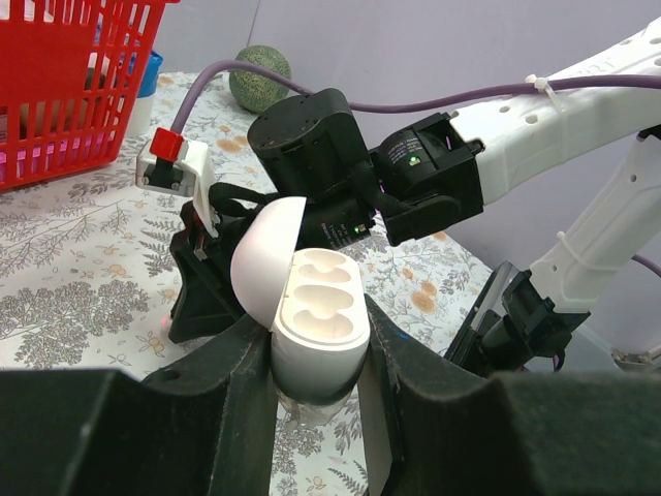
**1 in of clearance, enough for the lid seen at (262, 255)?**
Yes

